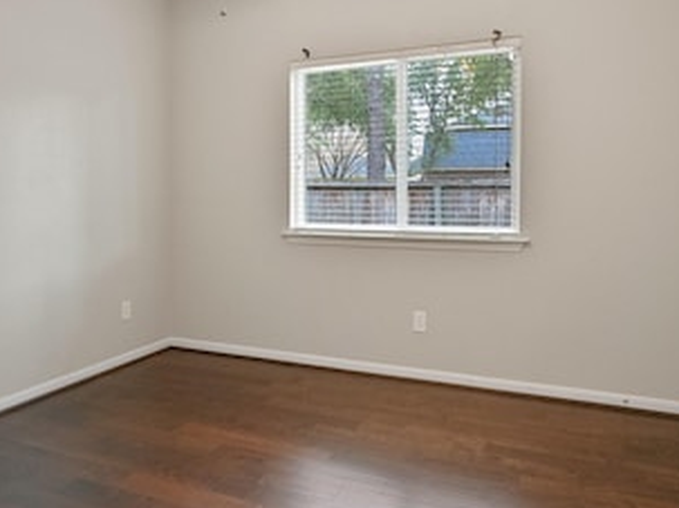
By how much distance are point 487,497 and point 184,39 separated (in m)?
3.53

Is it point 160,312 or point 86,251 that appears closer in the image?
point 86,251

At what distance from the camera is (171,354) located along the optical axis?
4.11m

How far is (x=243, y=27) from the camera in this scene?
375 cm

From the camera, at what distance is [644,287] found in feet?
9.93

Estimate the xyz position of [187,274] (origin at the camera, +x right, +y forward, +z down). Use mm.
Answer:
(-1176, 4185, 121)

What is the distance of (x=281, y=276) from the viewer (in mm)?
3871

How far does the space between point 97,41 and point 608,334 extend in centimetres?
356

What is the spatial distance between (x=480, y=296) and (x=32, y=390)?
105 inches

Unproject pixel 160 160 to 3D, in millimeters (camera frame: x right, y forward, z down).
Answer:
(-1368, 4028, -738)

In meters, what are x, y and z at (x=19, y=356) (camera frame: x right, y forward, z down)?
(-1.82, 3.12, 0.56)

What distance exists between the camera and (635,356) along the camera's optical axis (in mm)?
3094

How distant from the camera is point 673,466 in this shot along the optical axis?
2541mm

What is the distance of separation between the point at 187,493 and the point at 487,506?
1.16 m

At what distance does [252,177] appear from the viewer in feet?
12.7

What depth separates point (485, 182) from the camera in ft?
10.8

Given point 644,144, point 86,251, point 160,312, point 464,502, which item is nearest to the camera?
point 464,502

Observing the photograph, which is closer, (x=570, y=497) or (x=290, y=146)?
(x=570, y=497)

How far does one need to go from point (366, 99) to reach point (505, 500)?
2383mm

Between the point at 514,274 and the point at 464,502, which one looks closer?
the point at 464,502

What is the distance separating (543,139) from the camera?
122 inches

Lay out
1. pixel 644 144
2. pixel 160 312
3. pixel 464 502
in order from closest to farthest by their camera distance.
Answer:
pixel 464 502 → pixel 644 144 → pixel 160 312

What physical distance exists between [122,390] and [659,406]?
3.01m
